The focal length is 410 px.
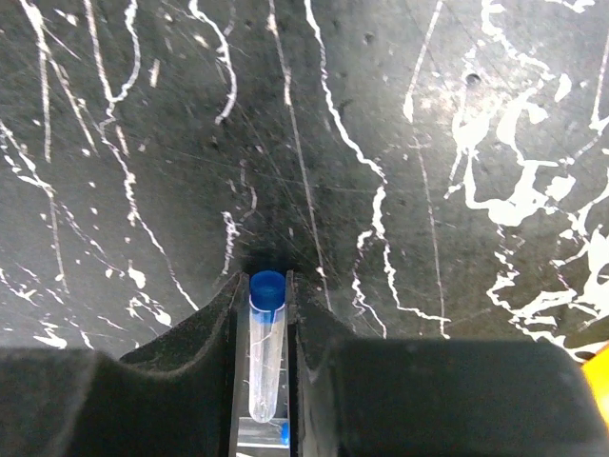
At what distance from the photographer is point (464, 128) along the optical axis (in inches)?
4.61

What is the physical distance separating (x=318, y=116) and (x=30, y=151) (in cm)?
9.1

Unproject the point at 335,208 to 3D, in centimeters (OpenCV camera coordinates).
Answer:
(1.0, -0.7, 13.3)

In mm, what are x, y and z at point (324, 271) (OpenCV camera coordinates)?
(7, 15, 148)

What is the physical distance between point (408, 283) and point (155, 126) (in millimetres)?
100

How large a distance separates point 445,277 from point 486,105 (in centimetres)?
6.1

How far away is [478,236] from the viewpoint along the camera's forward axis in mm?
137

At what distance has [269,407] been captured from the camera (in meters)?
0.19

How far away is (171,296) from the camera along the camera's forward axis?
158 mm

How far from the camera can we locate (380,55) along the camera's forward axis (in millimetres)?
108

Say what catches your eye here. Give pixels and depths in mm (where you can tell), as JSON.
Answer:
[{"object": "black marbled table", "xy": [474, 114], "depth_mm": 115}, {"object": "clear blue-capped tube", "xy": [265, 352]}]

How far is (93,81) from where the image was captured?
114 mm

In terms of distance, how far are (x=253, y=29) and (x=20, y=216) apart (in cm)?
10.5

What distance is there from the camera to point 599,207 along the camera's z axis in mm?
129

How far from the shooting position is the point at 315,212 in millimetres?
135

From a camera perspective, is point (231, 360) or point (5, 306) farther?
point (5, 306)

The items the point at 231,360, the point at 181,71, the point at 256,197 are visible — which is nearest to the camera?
the point at 231,360

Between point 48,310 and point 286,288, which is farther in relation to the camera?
point 48,310
